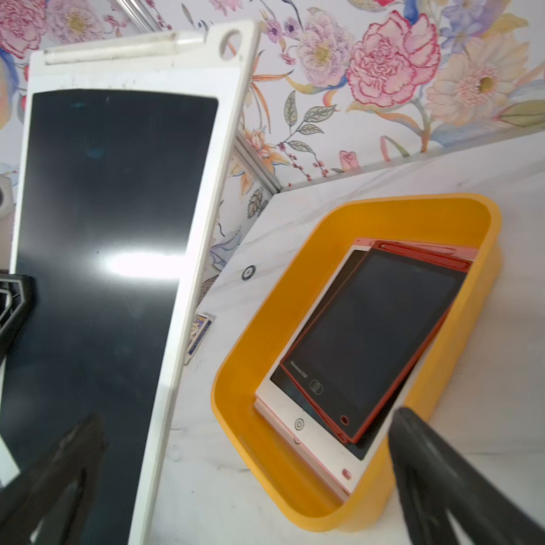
Should the storage box near (x=485, y=264) be moved right in order to line up with the stationary gripper?
A. Yes
B. No
B. No

Measured directly from the gripper's fingertips, is the white-framed tablet near (x=307, y=425) at most 20cm away?
A. No
B. Yes
A. No

Is the red-framed tablet near (x=377, y=340) farther from the gripper's fingertips than 10cm, taking the shortest straight path?
A. Yes
B. No
A. Yes

Image-space vertical direction needed to move the white-framed tablet near (x=307, y=425) onto the storage box near (x=485, y=264): up or down?
A. down
B. up
B. up

